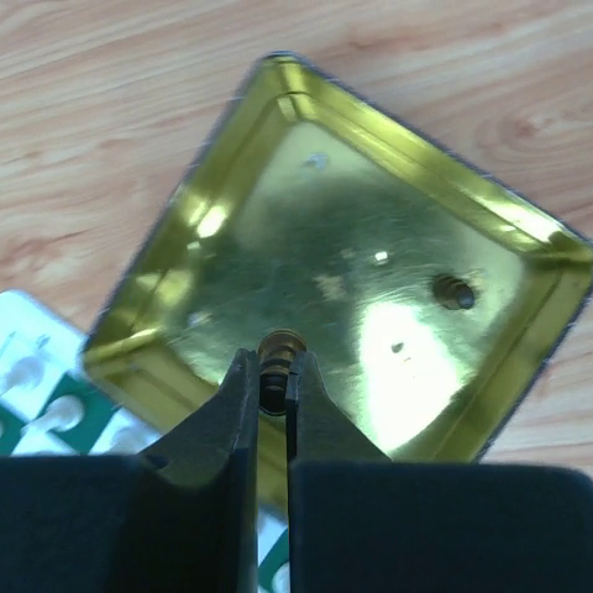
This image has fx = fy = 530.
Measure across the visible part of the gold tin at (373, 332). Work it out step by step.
Actual size ~ 17.1 cm
Opposite edges: (170, 205), (508, 416)
Size in the image = sqrt((508 - 170)**2 + (416 - 205)**2) = 398 px
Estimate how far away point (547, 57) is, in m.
0.26
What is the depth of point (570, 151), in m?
0.26
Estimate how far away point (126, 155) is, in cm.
28.8
